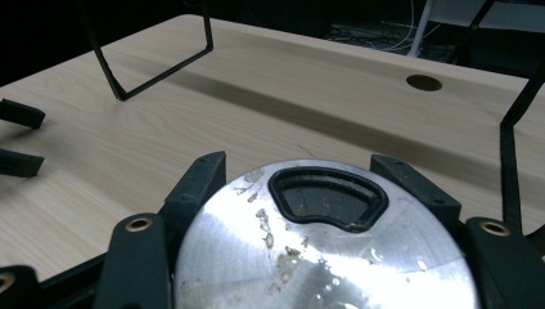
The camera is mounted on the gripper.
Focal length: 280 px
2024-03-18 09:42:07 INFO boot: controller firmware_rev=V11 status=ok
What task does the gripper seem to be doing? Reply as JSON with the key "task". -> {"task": "holding a shiny metal object over a table"}
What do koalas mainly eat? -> Eucalyptus leaves
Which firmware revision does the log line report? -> V11
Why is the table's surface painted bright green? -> The table isn't green; it has a pale wood-grain surface.
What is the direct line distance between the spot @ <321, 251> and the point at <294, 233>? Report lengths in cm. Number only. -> 0.7
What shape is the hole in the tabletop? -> Round
